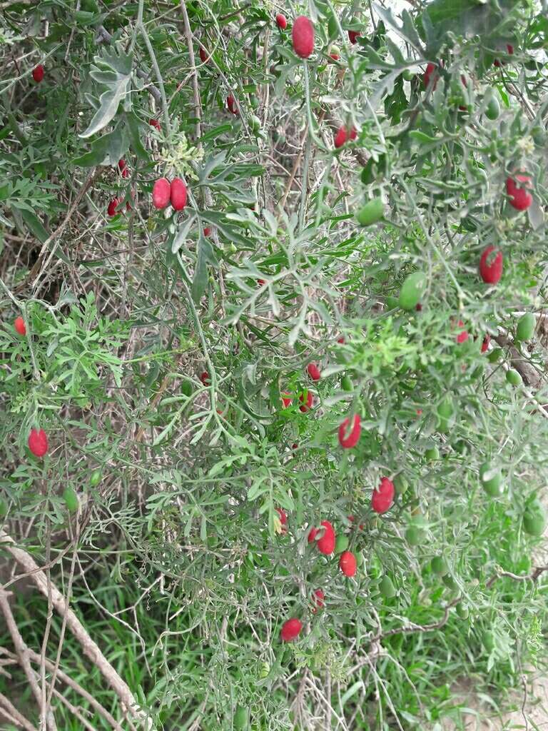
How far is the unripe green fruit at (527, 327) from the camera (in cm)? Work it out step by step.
Edge pixels: (529, 312), (523, 342)
Physical size ≈ 3.4 cm
Apparent size = √((529 - 523)² + (342 - 312)²) = 31 px
Focal length ≈ 680 px
Distance = focal length · physical size / apparent size = 680 · 3.4 / 31 = 74.6 cm
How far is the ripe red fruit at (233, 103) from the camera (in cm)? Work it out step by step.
Edge pixels: (230, 94), (235, 115)
Physical size ≈ 3.7 cm
Apparent size = √((235 - 230)² + (115 - 94)²) = 22 px
Distance = focal length · physical size / apparent size = 680 · 3.7 / 22 = 114.4 cm
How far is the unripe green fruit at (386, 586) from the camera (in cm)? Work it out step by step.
Edge pixels: (386, 575), (386, 598)
Physical size ≈ 3.1 cm
Apparent size = 598 - 575 = 23 px
Distance = focal length · physical size / apparent size = 680 · 3.1 / 23 = 91.7 cm
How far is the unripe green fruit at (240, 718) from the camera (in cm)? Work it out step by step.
Edge pixels: (241, 706), (241, 730)
Physical size ≈ 3.9 cm
Apparent size = 730 - 706 = 24 px
Distance = focal length · physical size / apparent size = 680 · 3.9 / 24 = 110.5 cm
